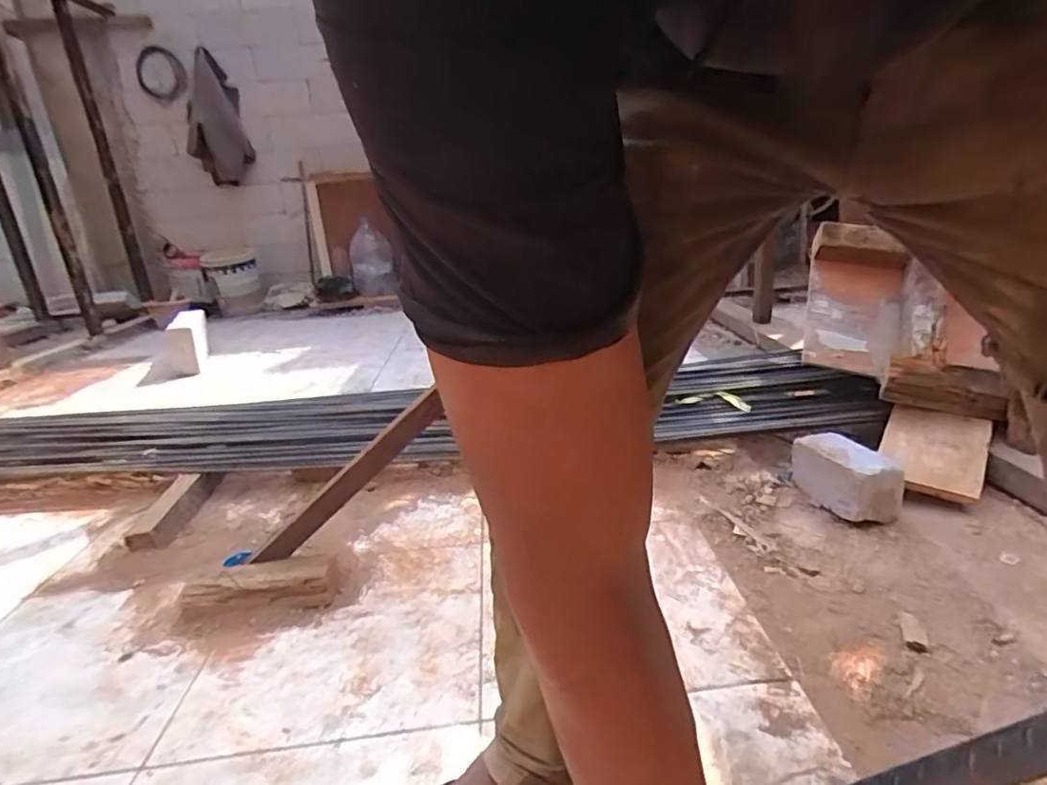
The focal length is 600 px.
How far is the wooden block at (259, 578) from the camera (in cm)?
96.3
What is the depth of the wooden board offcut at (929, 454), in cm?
116.9
